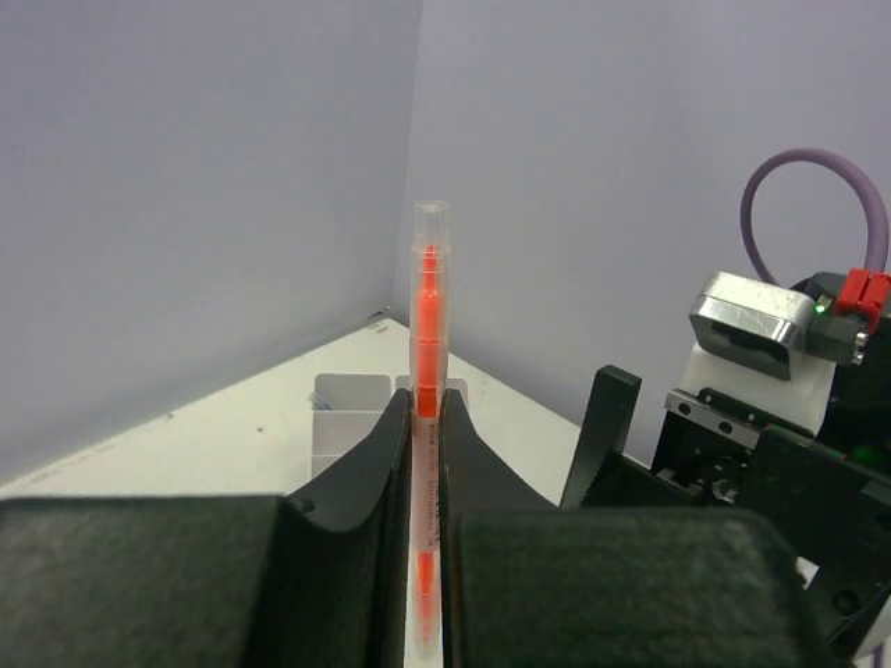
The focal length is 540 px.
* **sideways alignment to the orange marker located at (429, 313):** right 0.2 cm
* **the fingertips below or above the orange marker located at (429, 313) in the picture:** below
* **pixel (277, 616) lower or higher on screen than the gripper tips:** lower
